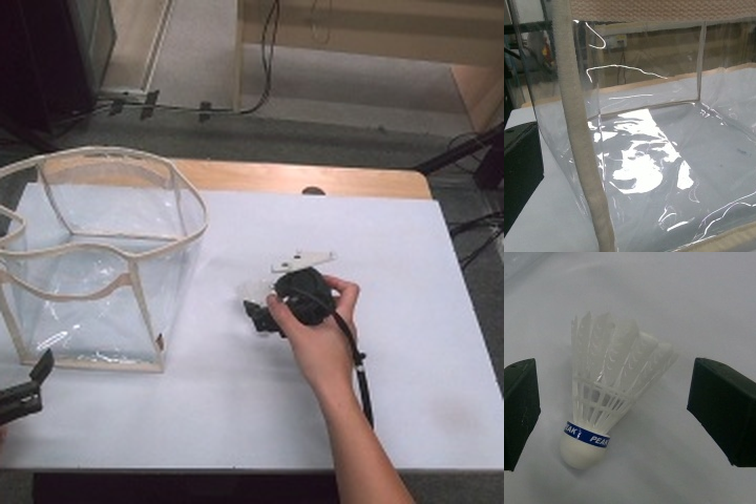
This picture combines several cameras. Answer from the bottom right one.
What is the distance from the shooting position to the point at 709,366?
9.5cm

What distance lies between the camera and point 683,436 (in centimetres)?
15.0

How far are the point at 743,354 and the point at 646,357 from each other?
0.097 metres

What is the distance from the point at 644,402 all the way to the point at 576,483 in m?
0.066

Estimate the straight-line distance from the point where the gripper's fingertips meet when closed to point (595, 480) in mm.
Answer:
60

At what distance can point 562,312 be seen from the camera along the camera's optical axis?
0.177 m

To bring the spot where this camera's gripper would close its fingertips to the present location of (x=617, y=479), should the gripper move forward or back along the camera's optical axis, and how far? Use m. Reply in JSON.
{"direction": "forward", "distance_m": 0.023}

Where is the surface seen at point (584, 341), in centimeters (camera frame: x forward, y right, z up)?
(11.9, -2.4, 1.9)

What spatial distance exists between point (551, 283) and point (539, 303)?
24mm

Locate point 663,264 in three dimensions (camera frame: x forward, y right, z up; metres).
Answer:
(0.206, 0.028, 0.101)

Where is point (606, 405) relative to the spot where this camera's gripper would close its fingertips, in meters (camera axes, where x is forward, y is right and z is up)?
(0.006, -0.005, -0.008)

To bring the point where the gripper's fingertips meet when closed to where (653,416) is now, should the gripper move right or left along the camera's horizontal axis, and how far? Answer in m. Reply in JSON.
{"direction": "right", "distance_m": 0.022}

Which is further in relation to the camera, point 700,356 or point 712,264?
point 712,264

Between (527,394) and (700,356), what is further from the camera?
(700,356)

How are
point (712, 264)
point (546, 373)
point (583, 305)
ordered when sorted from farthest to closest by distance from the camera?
point (712, 264) → point (583, 305) → point (546, 373)

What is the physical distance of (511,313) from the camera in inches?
6.75

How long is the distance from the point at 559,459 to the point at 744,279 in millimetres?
205

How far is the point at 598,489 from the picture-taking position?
13.2 cm

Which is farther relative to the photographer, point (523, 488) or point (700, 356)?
point (700, 356)

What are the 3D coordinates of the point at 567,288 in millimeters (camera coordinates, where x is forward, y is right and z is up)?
(187, -53, 76)

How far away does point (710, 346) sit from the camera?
0.582 ft

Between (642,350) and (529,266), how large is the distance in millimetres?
150

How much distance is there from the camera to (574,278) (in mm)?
191

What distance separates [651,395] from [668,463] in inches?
1.73

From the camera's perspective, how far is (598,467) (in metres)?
0.136

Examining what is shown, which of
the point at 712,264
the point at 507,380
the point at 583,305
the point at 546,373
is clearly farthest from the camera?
the point at 712,264

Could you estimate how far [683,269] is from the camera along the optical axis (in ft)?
0.675
